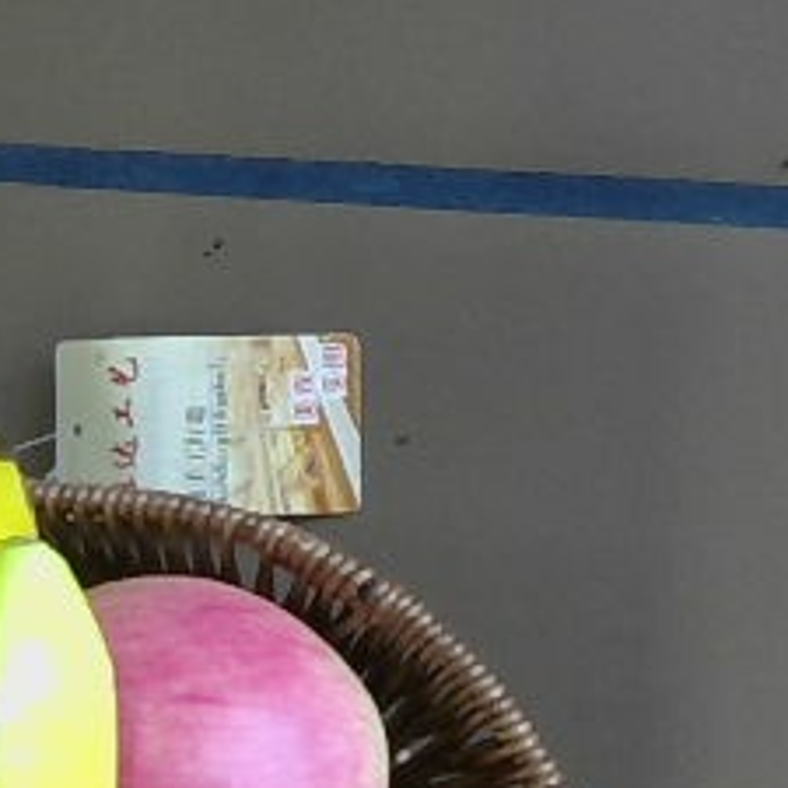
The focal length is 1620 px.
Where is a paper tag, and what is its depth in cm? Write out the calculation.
Position in the image: (246, 418)
Opposite edges: (57, 423), (358, 423)
Size in pixels = 358 − 57 = 301 px
True size ≈ 7.1 cm
Distance from the camera = focal length × true size ÷ size in pixels = 1620 × 7.1 ÷ 301 = 38.2 cm
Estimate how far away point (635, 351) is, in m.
0.375
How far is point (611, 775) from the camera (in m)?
0.372
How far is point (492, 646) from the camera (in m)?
0.376
